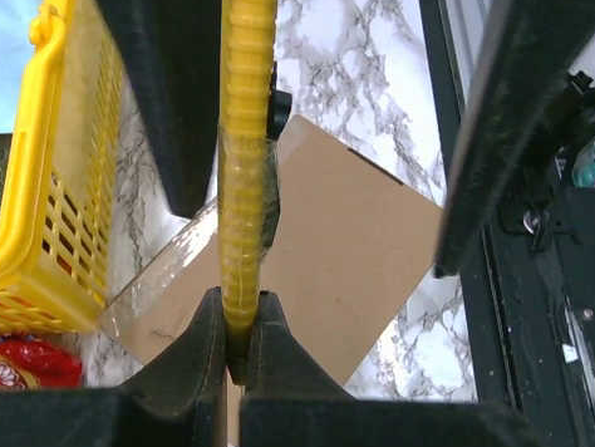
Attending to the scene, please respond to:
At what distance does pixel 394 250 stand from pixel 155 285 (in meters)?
0.201

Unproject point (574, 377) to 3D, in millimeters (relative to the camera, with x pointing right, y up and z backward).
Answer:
(248, -138, -448)

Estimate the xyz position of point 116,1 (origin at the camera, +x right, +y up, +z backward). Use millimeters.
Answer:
(-31, 37, -82)

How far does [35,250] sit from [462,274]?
1.281 ft

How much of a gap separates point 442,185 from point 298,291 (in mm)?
220

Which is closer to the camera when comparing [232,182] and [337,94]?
[232,182]

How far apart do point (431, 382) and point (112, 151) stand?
1.208 feet

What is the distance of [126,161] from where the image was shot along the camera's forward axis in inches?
20.15

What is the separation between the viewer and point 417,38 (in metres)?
0.617

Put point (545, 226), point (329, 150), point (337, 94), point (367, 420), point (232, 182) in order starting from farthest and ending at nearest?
point (337, 94) → point (545, 226) → point (329, 150) → point (232, 182) → point (367, 420)

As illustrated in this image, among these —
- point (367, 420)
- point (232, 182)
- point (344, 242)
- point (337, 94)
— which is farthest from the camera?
point (337, 94)

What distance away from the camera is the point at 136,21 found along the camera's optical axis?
8.3cm

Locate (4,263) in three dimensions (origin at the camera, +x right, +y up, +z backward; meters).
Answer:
(-0.129, -0.017, -0.207)

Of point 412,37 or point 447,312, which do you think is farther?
point 412,37

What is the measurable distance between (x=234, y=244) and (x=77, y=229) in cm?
28.1

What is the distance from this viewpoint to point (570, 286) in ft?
1.582

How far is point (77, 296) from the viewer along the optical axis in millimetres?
343

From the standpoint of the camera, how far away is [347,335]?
38.5 cm

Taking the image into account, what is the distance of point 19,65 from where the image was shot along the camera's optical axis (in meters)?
0.364

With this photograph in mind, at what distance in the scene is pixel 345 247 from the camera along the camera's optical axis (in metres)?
0.417

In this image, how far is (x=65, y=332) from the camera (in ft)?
1.347

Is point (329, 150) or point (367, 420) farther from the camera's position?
point (329, 150)

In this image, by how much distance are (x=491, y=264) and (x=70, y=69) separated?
41.1cm
